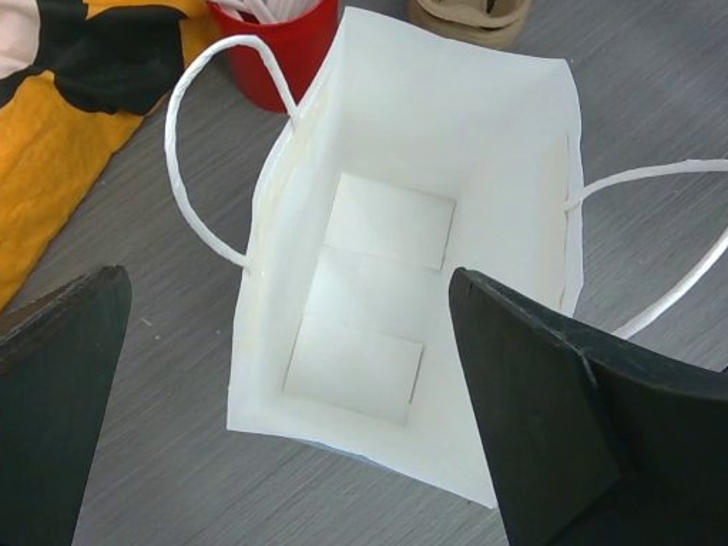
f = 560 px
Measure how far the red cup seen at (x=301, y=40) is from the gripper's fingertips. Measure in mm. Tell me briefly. The red cup seen at (x=301, y=40) sits 330 mm from the gripper's fingertips.
